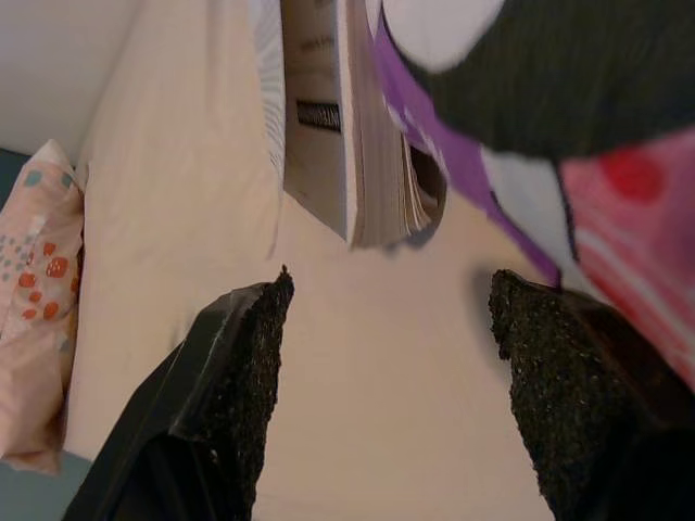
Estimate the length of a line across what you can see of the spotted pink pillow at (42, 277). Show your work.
Real size ≈ 65.7 cm
Endpoints: (42, 147), (42, 470)
Size in the image = 470 − 147 = 323 px
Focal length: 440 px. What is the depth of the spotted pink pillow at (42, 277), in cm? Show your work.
Distance from the camera = focal length × real size / size in the image = 440 × 65.7 / 323 = 89.5 cm
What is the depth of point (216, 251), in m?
0.317
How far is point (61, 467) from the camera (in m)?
0.865
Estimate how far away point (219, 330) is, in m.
0.075
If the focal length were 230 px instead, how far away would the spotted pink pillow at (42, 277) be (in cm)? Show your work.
Distance from the camera = focal length × real size / size in the image = 230 × 65.7 / 323 = 46.8 cm
